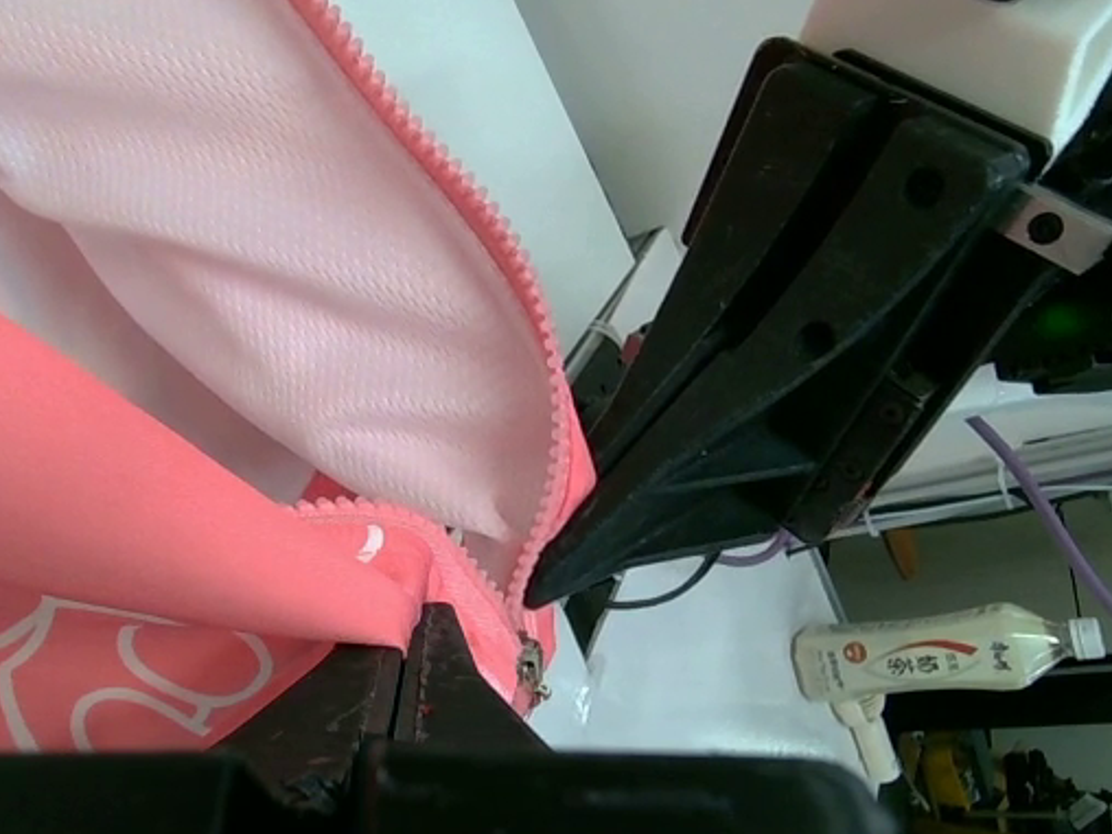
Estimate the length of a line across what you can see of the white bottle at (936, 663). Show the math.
Actual size ≈ 6.3 cm
Edge pixels: (933, 615), (939, 691)
Apparent size = √((939 − 933)² + (691 − 615)²) = 76 px
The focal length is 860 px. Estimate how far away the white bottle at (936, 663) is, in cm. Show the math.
Distance = focal length × actual size ÷ apparent size = 860 × 6.3 ÷ 76 = 71.3 cm
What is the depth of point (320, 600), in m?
0.120
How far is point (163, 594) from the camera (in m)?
0.119
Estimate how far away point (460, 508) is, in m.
0.195
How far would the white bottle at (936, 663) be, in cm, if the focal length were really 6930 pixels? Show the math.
Distance = focal length × actual size ÷ apparent size = 6930 × 6.3 ÷ 76 = 574.5 cm
